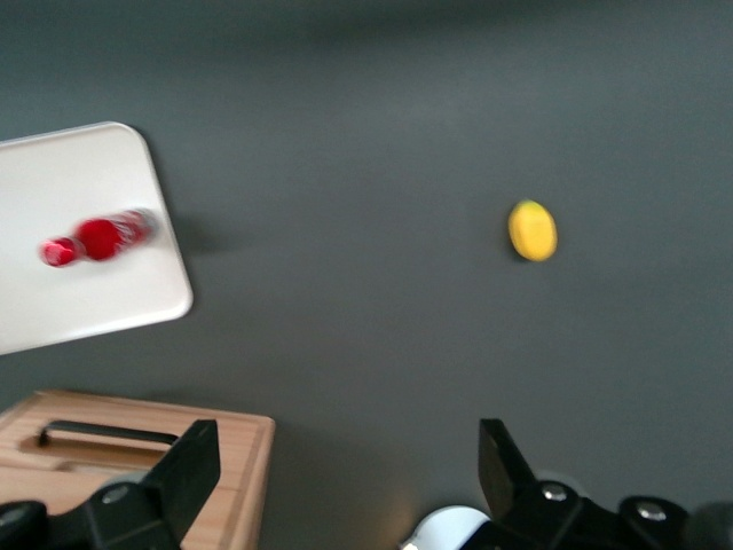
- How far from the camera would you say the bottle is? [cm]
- 46.2 cm
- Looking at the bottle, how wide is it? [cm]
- 4.7 cm
